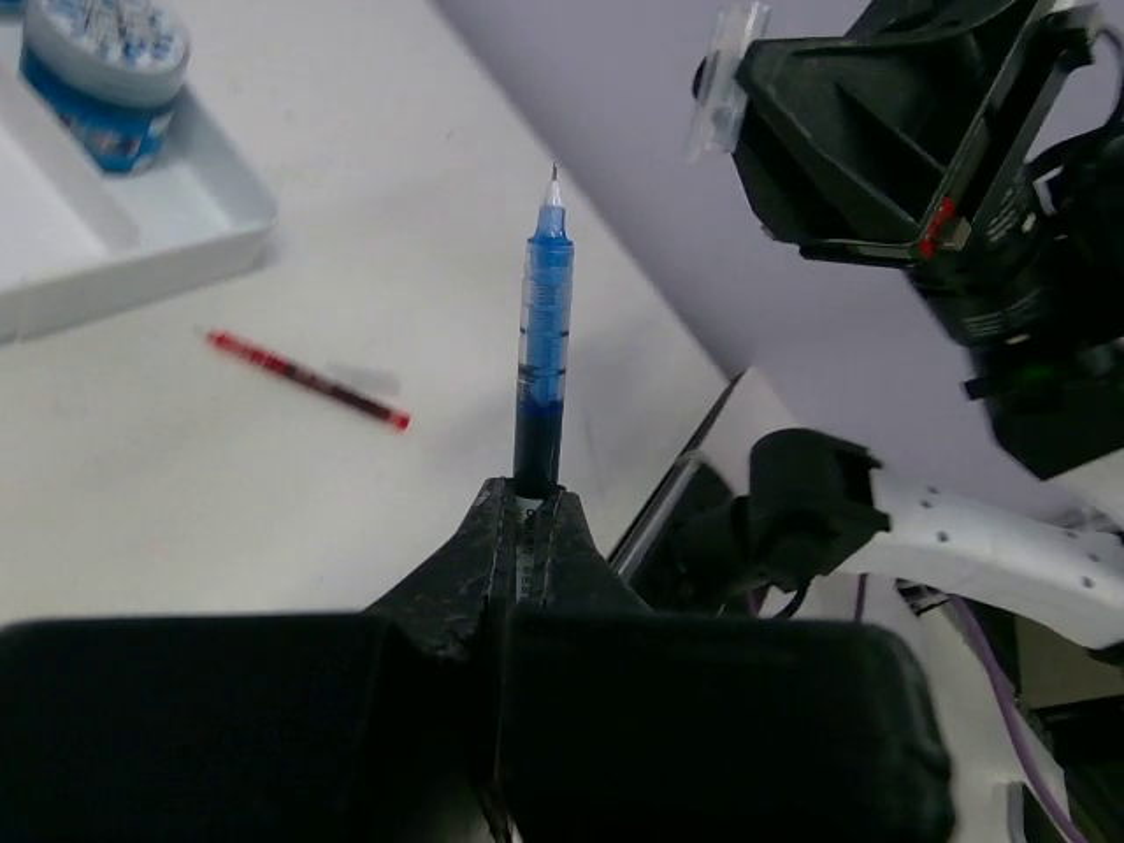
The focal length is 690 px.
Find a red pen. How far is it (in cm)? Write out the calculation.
Position in the image: (223, 341)
Opposite edges: (207, 333), (409, 425)
Apparent size = √((409 - 207)² + (425 - 333)²) = 222 px
True size ≈ 11.7 cm
Distance from the camera = focal length · true size / apparent size = 690 · 11.7 / 222 = 36.4 cm
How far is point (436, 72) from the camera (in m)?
0.62
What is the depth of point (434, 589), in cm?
8.9
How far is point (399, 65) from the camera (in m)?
0.58
